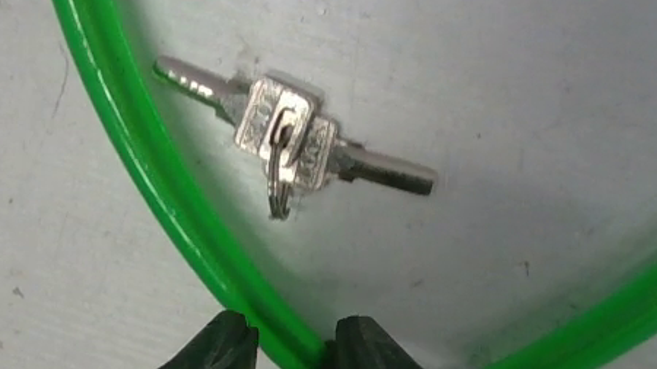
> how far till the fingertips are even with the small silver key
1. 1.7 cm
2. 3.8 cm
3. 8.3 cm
2.
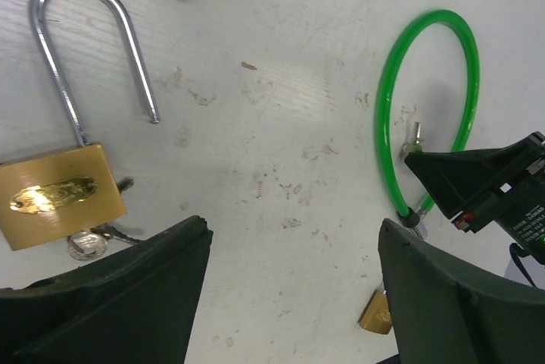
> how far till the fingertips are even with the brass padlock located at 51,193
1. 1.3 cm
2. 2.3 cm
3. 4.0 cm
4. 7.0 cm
2.
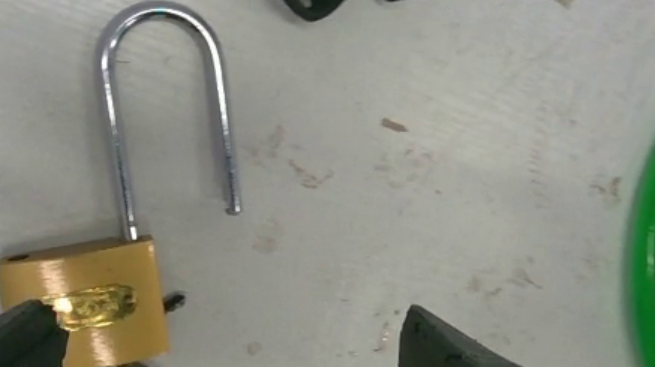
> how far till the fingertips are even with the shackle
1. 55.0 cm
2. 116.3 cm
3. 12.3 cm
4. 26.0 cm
3.
